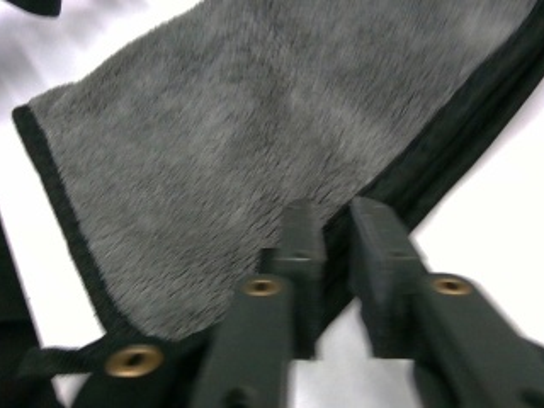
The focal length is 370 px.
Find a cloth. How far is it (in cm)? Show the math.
Position in the image: (279, 101)
Edge pixels: (46, 189), (501, 127)
Size in pixels = sqrt((501 - 46)**2 + (189 - 127)**2) = 459 px
True size ~ 16.9 cm
Distance = focal length * true size / size in pixels = 370 * 16.9 / 459 = 13.6 cm
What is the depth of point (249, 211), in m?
0.103
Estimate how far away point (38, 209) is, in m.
0.173
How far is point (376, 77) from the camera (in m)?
0.120
